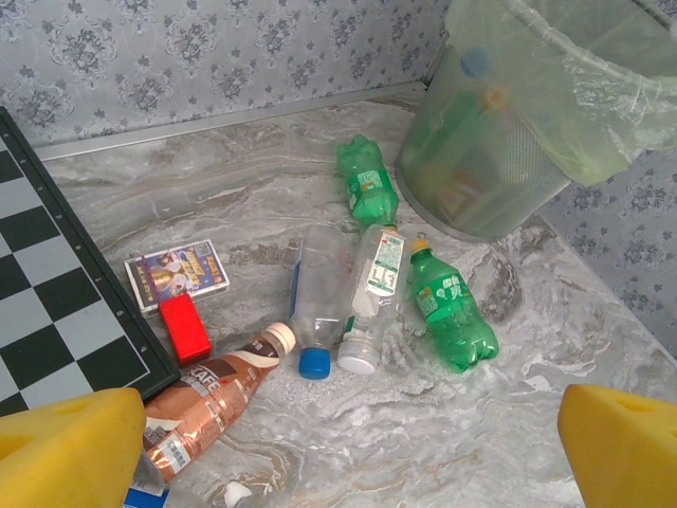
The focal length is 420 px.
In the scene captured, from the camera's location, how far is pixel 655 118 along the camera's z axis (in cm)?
36.0

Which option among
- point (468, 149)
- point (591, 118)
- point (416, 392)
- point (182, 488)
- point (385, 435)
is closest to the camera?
point (182, 488)

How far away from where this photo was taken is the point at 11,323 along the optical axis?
332 mm

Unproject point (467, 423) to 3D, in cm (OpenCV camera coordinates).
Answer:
(13.3, 18.2, 44.4)

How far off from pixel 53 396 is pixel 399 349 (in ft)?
1.062

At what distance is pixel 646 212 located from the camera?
622 millimetres

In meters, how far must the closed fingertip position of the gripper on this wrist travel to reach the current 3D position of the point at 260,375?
0.302

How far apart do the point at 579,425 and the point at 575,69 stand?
36.0 cm

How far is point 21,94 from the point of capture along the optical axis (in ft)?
1.431

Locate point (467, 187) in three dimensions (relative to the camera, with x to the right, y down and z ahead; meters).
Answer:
(0.153, -0.083, 0.514)

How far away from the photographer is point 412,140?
56.9 cm

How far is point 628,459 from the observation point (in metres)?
0.071

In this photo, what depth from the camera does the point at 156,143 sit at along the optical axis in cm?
52.3

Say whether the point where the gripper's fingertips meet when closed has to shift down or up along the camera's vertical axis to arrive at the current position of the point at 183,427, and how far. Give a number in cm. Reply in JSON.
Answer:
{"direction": "down", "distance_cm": 9.5}

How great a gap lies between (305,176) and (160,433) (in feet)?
1.202

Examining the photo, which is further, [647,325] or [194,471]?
[647,325]

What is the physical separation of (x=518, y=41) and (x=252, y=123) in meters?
0.366

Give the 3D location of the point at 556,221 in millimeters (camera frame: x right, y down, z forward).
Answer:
(385, -59, 744)

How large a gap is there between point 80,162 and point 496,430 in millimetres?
559

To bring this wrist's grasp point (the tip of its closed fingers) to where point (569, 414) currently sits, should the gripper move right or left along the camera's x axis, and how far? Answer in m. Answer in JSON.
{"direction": "right", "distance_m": 0.048}

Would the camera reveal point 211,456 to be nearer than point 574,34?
Yes

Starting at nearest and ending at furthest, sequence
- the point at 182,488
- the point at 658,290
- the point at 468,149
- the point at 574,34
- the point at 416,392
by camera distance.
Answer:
the point at 182,488 → the point at 416,392 → the point at 468,149 → the point at 574,34 → the point at 658,290

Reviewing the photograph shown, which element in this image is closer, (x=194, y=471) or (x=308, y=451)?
(x=194, y=471)

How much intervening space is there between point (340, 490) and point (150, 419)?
180 mm

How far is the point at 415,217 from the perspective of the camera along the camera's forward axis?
58.7 cm

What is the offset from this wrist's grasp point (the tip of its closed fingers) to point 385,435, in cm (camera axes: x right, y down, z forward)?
(4.0, 14.5, 31.9)

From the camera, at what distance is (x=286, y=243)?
49.9cm
